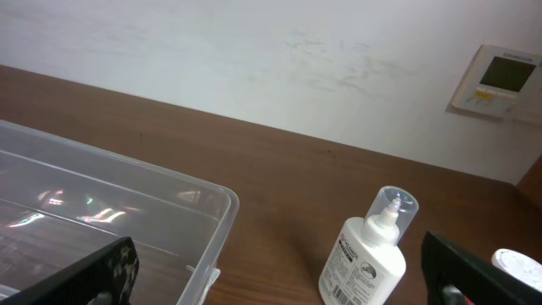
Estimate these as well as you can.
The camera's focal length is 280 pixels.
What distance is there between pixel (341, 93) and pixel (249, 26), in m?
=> I get 0.24 meters.
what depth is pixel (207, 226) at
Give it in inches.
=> Close to 11 inches.
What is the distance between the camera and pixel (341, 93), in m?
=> I'd say 0.59 meters.
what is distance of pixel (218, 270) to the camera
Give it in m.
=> Looks like 0.28 meters.
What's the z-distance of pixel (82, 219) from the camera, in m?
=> Pixel (82, 219) sits about 0.30 meters away.
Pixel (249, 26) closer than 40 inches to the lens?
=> Yes.
